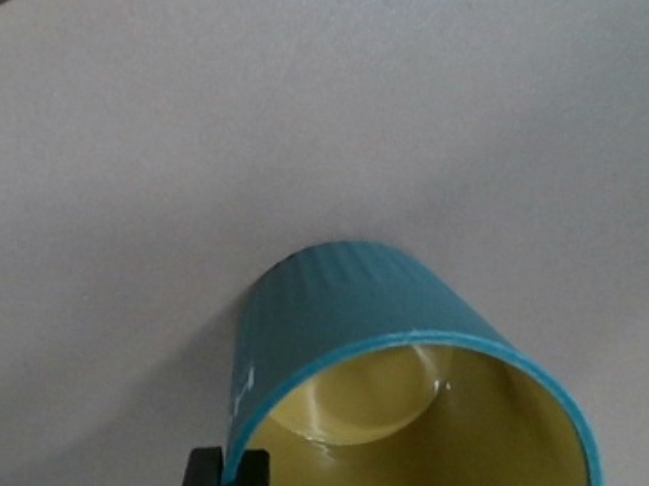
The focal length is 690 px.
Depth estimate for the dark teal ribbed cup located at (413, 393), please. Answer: about 0.238 metres
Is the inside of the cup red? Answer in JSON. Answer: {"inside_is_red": false, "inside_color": "yellow"}
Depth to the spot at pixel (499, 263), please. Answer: about 0.234 metres
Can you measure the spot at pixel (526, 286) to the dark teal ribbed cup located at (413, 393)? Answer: about 0.052 metres
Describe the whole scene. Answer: A cup that is teal outside and shiny yellow inside sits near the bottom of the view, with its open end facing the camera. Two black gripper tips are on either side of its rim at the lower left. The surface around it is plain grey with soft shadows.
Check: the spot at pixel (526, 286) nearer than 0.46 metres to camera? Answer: yep
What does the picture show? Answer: A teal cup with a yellow interior is on a plain grey surface, with black gripper tips at its rim.
